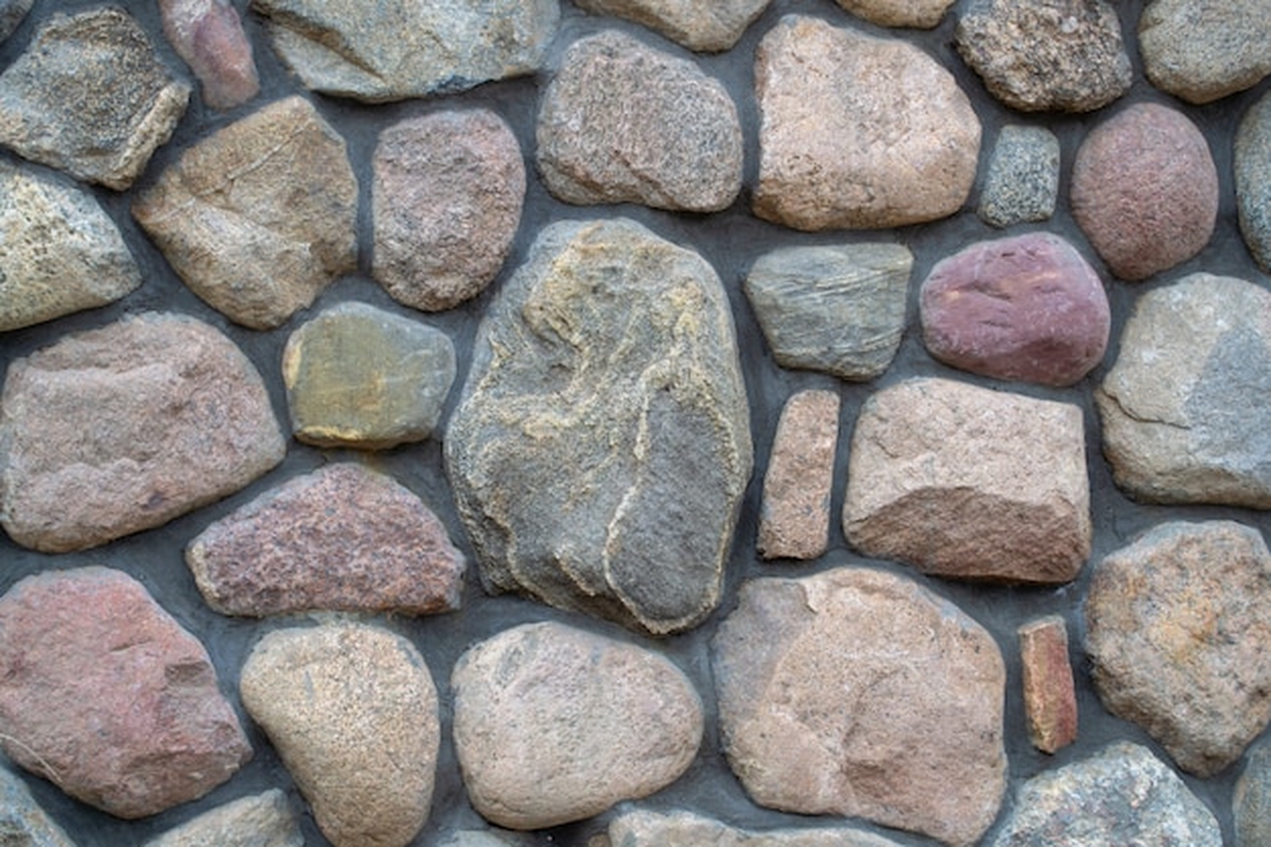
The light-colored stone at (567, 724) lies at roughly 189 cm from the camera.
Relative to the camera, the natural stone at (604, 431) sits at a depth of 188 cm.
A straight line from the natural stone at (604, 431) to the light-colored stone at (567, 724) would be 27 cm long.
The distance from the camera to the spot at pixel (1058, 720) is 200 cm.
In the real scene, the spot at pixel (461, 78) and the spot at pixel (1058, 720) are separated by 83 cm, point to point.
